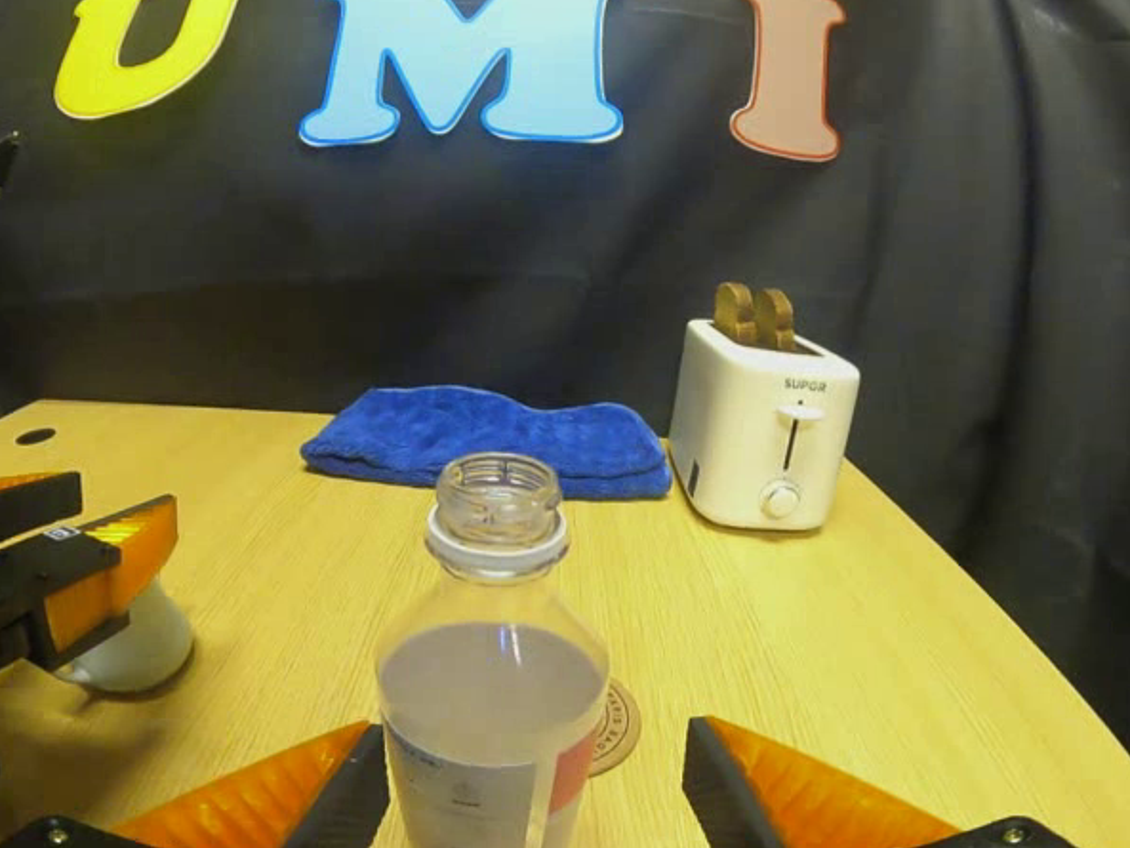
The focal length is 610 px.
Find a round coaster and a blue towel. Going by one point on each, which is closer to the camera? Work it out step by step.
Round coaster: at (620, 719), depth ~ 27.3 cm
Blue towel: at (408, 427), depth ~ 56.2 cm
Depths: 27.3 < 56.2
Closer to the camera: round coaster
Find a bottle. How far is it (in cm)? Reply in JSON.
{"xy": [494, 662], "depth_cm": 13.3}
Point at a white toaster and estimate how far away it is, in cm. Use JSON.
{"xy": [765, 399], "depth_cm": 41.2}
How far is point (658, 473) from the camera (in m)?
0.508
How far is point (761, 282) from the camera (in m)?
0.580
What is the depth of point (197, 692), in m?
0.264
